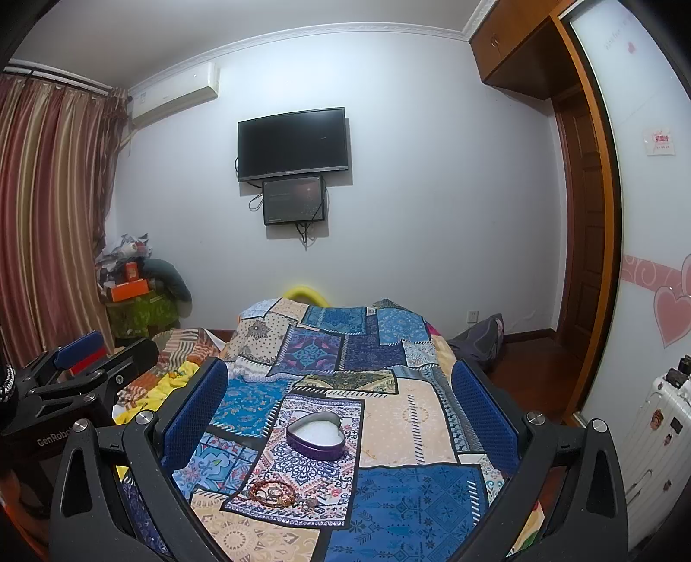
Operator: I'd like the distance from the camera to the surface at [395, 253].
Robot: 1.70 m
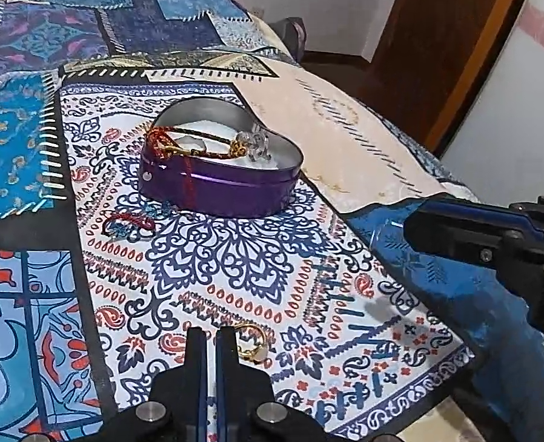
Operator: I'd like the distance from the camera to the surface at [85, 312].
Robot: 0.16 m
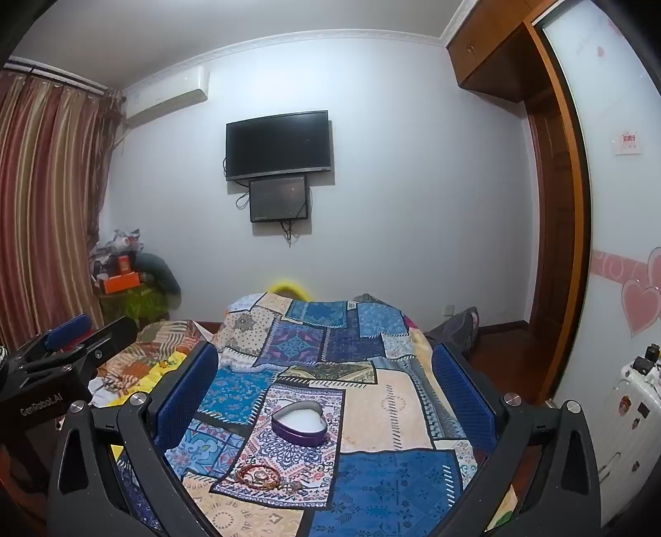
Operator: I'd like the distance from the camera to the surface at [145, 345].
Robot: 1.06 m
